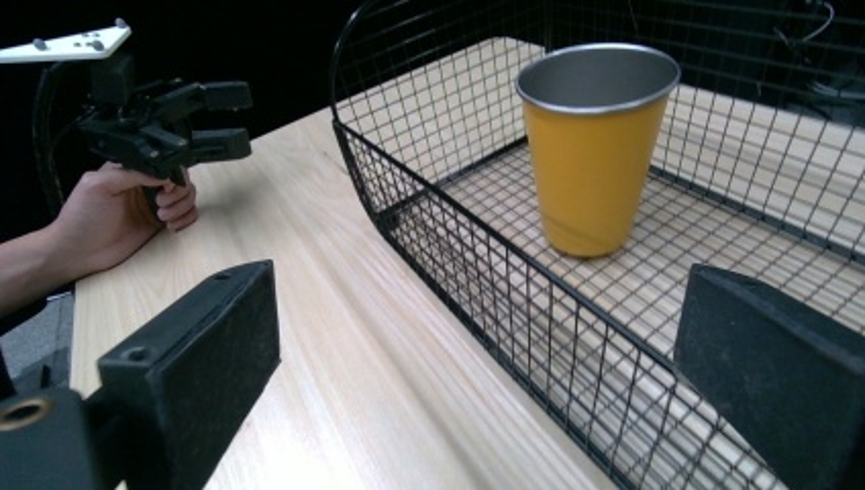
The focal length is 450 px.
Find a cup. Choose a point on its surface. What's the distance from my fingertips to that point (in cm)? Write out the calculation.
Where the fingertips would meet: pixel (466, 270), depth ≈ 11.2 cm
Cup: pixel (594, 154), depth ≈ 23.2 cm
Forward = object depth - fingertip depth = 23.2 - 11.2 = 12.0 cm
Right of the fingertips ≈ 7.7 cm
Down from the fingertips ≈ -5.4 cm
Total distance = √(forward² + right² + down²) = √(12.0² + 7.7² + (-5.4)²) = 15.2 cm
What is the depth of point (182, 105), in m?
0.402
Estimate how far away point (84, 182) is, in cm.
35.6
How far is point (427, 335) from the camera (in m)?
0.285
